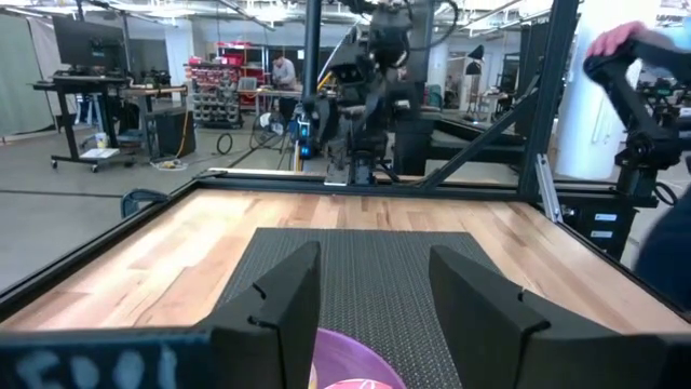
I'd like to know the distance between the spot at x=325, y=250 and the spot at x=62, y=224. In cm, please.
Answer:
257.8 cm
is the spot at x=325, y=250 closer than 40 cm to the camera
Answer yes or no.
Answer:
No
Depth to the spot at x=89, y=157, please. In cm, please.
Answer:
335.2 cm
